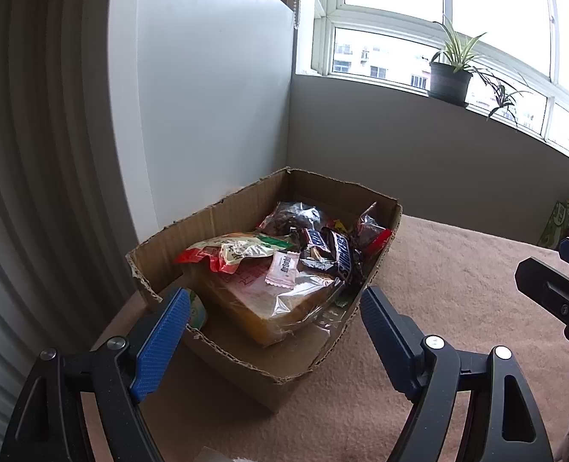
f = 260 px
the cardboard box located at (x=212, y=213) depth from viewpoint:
26.3 cm
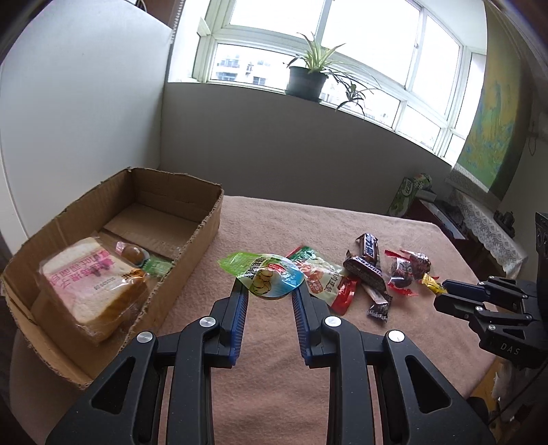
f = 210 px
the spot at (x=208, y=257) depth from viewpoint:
24.1 cm
